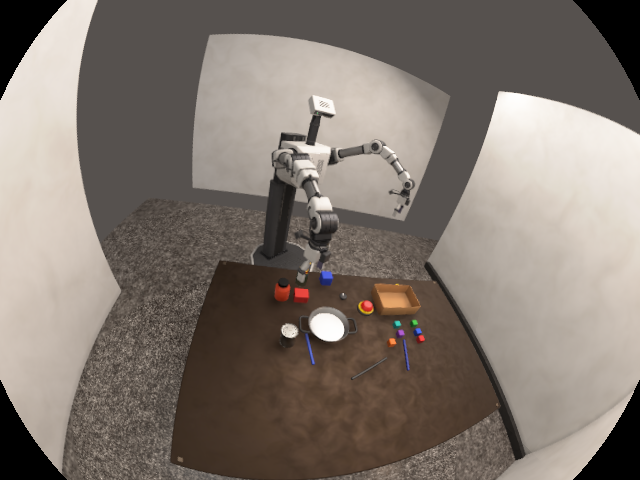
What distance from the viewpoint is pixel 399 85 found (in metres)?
2.481

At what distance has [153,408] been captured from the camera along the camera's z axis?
692 millimetres

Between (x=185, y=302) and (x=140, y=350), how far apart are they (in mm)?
575

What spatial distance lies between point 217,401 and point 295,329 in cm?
36.3

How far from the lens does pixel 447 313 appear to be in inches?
38.59

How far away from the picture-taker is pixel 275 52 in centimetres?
208.8

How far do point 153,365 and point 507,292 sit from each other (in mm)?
2984

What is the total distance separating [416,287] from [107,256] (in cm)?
288.9

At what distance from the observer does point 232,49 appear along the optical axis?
76.75 inches

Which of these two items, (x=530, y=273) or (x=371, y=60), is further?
(x=371, y=60)

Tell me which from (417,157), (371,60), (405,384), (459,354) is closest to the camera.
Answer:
(405,384)

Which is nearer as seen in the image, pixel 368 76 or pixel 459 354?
pixel 459 354

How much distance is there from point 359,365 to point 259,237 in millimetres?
2011

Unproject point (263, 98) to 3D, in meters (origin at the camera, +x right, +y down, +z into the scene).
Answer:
(-0.816, -2.044, 2.487)

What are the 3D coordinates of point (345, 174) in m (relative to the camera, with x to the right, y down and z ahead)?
(0.417, -1.071, 3.309)

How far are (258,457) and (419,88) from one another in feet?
13.516

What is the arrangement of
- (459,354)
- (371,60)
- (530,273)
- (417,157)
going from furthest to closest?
(417,157) → (371,60) → (530,273) → (459,354)

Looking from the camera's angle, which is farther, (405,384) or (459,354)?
(459,354)

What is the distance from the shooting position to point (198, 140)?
268.5cm

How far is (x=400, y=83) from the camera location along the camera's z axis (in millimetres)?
2461

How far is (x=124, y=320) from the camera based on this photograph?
1064mm

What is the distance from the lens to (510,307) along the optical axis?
52.33 inches

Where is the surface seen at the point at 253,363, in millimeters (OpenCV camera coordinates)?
(-221, 410, 592)
